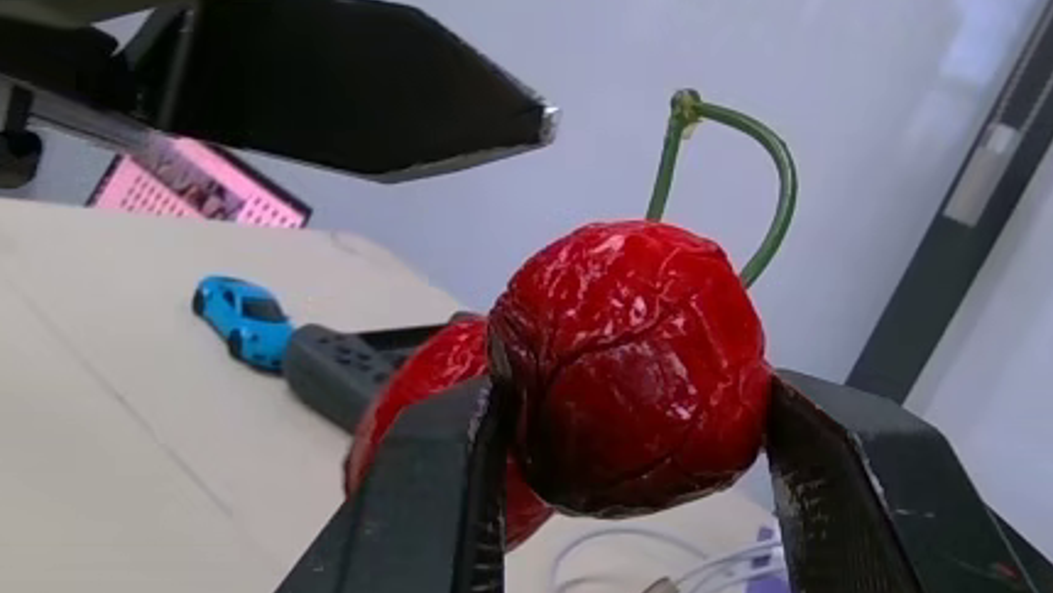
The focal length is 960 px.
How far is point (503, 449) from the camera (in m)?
0.09
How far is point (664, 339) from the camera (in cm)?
9.2
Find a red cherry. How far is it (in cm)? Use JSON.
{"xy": [625, 344], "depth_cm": 9.1}
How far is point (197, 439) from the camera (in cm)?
48.2
